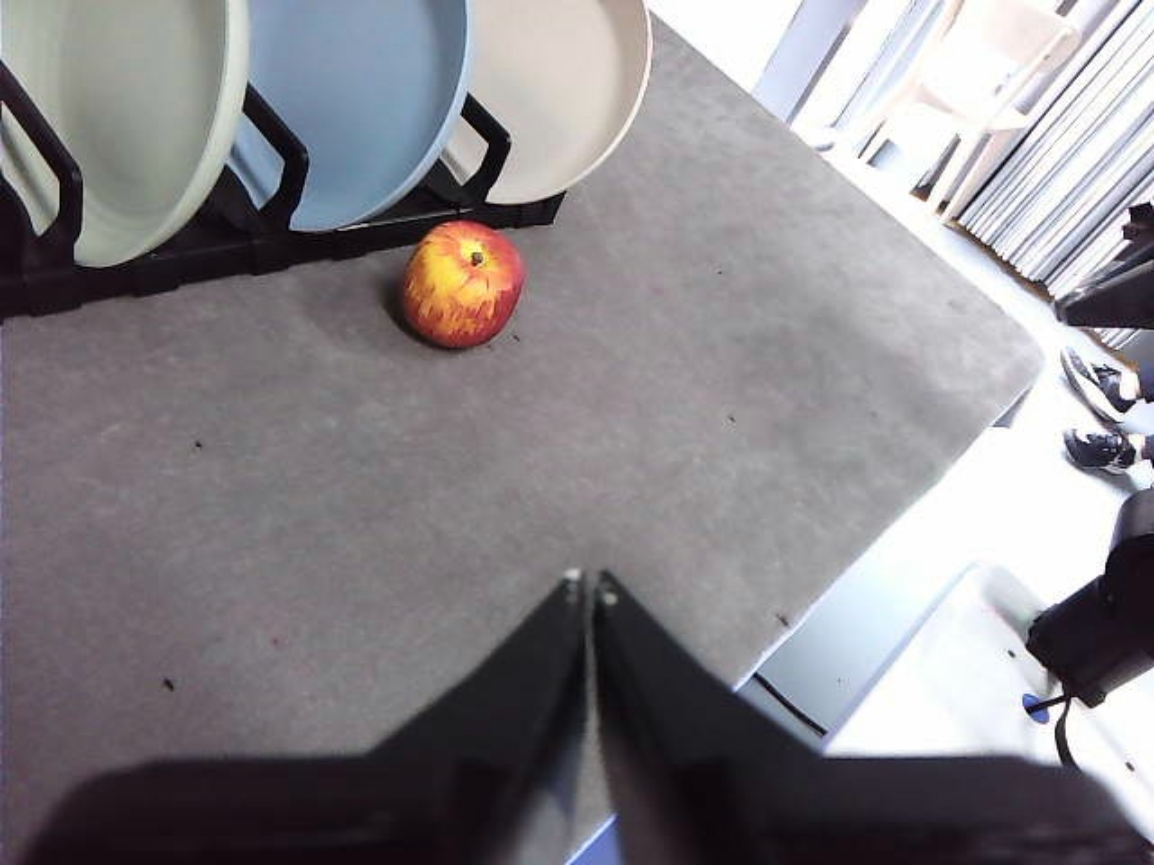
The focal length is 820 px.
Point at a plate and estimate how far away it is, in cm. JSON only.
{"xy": [137, 81], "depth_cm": 41.8}
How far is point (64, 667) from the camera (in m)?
0.314
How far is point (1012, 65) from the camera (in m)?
2.675
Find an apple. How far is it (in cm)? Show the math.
Location: (466, 271)
Edge pixels: (432, 342), (490, 228)
Size in the image = sqrt((490 - 432)^2 + (342 - 228)^2) = 128 px
True size: about 7.7 cm
Depth = focal length * true size / size in the image = 820 * 7.7 / 128 = 49.3 cm
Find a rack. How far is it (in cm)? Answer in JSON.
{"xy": [235, 235], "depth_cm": 47.5}
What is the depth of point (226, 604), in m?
0.354
